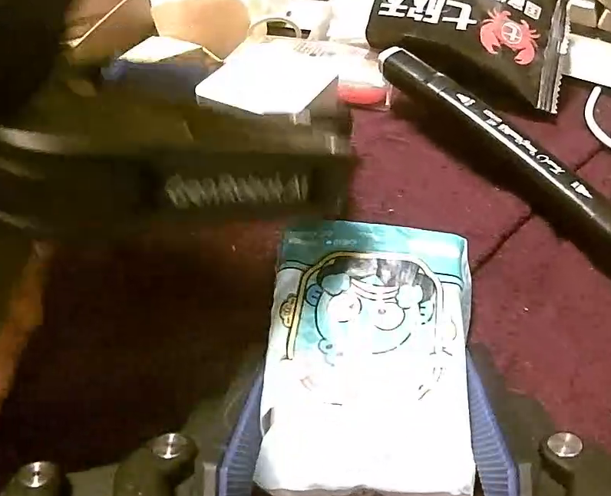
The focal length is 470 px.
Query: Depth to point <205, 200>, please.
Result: Approx. 95 mm.
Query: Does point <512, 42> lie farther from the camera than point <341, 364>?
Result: Yep.
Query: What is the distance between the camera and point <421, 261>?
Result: Approx. 121 mm.
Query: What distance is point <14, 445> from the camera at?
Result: Approx. 133 mm.
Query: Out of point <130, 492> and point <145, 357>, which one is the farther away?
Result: Point <145, 357>.
